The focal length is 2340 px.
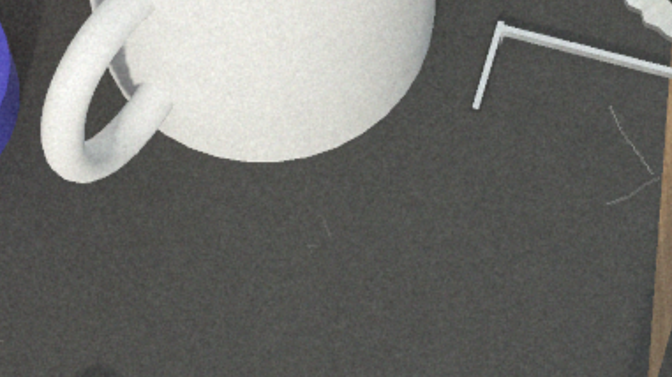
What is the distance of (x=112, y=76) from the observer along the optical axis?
60.8 centimetres

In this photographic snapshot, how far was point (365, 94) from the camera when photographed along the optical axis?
58.1 centimetres

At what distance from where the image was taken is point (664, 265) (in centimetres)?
58.8

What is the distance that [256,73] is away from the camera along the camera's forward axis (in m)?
0.549

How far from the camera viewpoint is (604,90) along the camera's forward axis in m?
0.605

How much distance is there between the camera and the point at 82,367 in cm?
57.9
